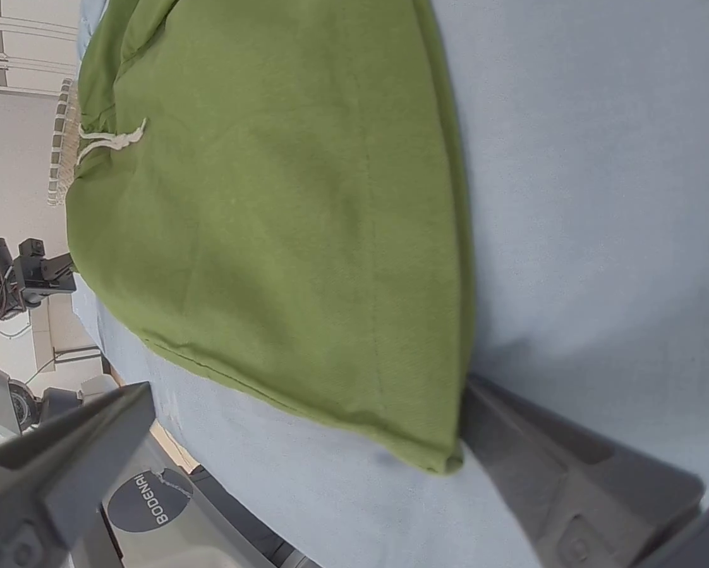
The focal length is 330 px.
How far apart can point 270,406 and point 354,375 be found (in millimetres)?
59

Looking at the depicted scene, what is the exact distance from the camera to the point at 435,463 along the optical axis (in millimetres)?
83

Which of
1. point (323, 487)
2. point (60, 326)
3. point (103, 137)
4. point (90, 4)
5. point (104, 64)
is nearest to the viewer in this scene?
point (323, 487)

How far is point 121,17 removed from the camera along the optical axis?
7.75 inches

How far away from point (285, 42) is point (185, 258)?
0.389 ft

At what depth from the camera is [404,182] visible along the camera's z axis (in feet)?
0.261

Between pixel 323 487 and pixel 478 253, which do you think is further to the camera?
pixel 323 487

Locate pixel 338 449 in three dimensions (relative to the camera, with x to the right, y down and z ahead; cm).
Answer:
(-0.4, 5.9, 11.3)

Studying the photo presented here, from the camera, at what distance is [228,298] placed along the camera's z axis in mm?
131

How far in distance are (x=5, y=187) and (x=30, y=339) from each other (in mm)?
1445

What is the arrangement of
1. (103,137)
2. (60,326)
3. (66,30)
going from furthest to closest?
(60,326) → (66,30) → (103,137)

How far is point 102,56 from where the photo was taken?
22.2 cm

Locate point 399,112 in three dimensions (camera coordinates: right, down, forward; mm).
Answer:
(13, -43, 78)

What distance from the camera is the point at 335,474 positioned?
116mm

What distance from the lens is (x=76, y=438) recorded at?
0.170 feet

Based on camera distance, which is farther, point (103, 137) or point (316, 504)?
point (103, 137)

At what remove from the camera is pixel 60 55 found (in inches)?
43.76

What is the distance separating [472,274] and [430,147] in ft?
0.105

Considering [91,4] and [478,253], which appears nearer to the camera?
[478,253]

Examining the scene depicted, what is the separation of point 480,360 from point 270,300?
0.071 m

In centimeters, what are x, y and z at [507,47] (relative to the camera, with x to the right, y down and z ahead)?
(3.8, -5.2, 6.2)

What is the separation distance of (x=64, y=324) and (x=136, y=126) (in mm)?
3337

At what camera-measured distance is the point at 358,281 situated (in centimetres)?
9.0
